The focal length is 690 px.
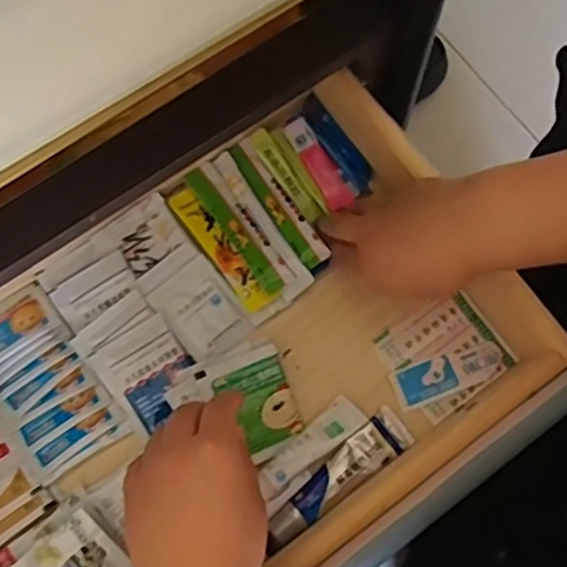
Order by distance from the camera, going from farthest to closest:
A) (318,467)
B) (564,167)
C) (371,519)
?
(318,467) > (371,519) > (564,167)

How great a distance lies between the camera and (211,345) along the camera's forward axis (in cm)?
50.6

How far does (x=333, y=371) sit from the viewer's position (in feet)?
1.65

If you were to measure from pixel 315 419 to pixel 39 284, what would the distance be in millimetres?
222

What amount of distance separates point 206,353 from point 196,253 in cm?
7.4

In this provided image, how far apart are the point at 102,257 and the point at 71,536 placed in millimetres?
189

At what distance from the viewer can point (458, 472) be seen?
1.436 feet

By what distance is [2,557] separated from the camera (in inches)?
18.38

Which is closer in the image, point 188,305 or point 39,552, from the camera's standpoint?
point 39,552

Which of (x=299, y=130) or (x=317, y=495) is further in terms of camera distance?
(x=299, y=130)

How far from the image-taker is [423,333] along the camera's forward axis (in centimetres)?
50.4

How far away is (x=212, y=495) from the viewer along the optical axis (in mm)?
347

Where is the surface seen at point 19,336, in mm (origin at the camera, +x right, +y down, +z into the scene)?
(-183, 36, 489)

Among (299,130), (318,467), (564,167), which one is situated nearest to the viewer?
(564,167)

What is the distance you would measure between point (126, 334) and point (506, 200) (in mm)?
274

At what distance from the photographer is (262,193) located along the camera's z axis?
20.35 inches

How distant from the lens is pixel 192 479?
0.35m

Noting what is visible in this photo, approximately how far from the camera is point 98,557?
0.45 metres

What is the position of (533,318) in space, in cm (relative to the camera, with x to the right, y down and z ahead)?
(16.4, 2.3, 44.8)

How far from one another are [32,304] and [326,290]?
0.694ft

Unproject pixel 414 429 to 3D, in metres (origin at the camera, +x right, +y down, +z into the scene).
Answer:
(0.093, 0.103, 0.488)

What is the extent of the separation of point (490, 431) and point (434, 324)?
0.10 metres

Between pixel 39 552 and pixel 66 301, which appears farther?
pixel 66 301
